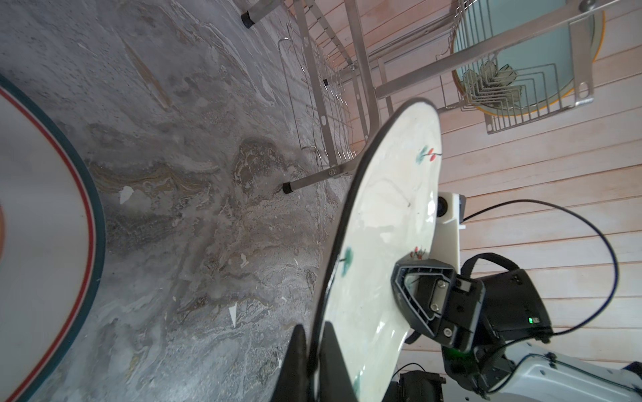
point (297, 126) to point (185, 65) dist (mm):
209
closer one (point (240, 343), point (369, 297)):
point (369, 297)
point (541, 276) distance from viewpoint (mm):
600
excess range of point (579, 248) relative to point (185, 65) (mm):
347
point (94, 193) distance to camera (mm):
127
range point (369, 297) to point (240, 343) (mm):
143
